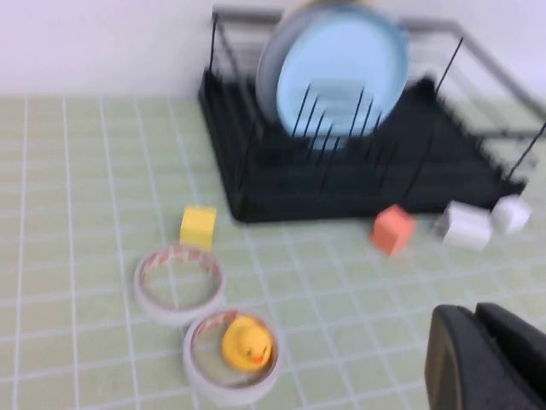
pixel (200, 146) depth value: 28.6 in.
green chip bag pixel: No green chip bag in view.
